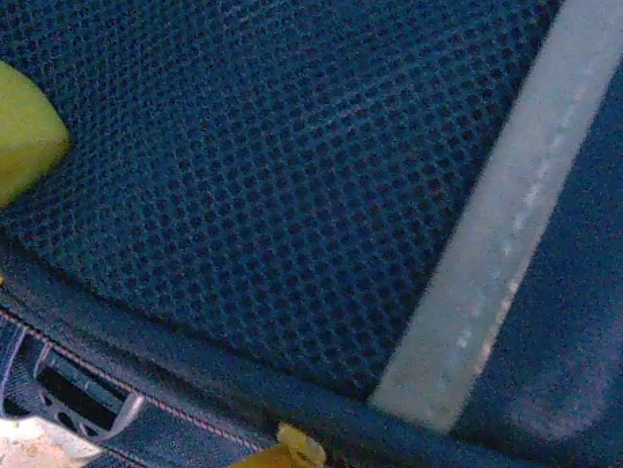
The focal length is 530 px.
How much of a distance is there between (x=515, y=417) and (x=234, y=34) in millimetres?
65

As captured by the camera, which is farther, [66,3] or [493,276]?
[66,3]

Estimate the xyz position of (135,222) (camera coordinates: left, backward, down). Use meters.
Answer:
(0.024, -0.075, -0.001)

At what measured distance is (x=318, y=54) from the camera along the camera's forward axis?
76mm

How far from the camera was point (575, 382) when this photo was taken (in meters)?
0.062

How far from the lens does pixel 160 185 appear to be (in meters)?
0.076

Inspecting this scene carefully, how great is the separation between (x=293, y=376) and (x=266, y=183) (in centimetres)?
2.6

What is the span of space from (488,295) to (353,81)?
0.034 m

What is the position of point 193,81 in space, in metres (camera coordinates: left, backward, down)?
(0.017, -0.079, -0.022)

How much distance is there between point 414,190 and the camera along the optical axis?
0.068 metres

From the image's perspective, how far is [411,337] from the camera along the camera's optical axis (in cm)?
6.4

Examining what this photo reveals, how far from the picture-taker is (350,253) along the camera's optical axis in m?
0.068

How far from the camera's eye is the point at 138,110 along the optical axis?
80 millimetres

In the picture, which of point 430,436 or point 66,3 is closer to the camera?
point 430,436

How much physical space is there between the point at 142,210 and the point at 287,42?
1.24 inches

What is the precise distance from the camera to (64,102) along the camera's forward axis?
84 mm

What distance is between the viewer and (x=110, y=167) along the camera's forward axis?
0.257ft

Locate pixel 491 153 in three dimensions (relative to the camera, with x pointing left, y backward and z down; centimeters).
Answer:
(-2.3, -6.7, -1.0)

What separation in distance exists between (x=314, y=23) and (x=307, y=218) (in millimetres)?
29
